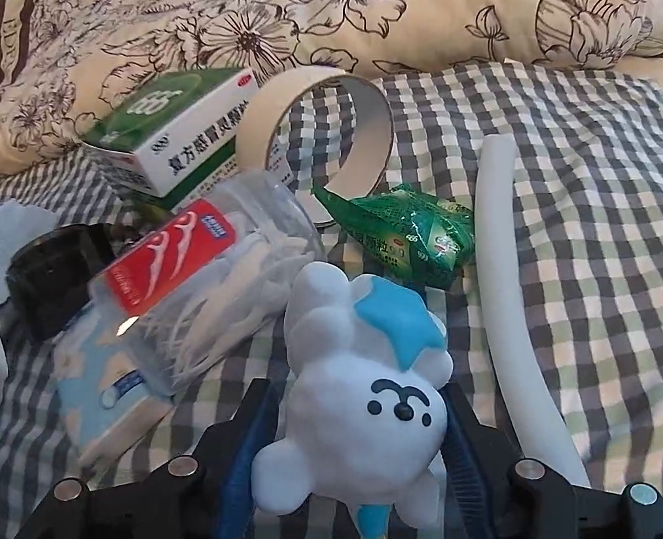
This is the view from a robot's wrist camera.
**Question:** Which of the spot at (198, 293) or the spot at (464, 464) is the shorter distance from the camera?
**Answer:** the spot at (464, 464)

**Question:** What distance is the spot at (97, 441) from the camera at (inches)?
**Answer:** 5.3 in

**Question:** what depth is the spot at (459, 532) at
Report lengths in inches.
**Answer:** 4.2 in

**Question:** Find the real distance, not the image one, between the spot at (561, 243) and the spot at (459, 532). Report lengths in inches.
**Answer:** 5.3 in

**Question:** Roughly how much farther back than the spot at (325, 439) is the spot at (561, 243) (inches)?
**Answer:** 3.3 in

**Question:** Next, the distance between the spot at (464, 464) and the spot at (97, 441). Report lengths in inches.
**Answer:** 5.6 in

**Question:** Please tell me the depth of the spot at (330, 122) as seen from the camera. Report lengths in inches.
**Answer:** 10.9 in

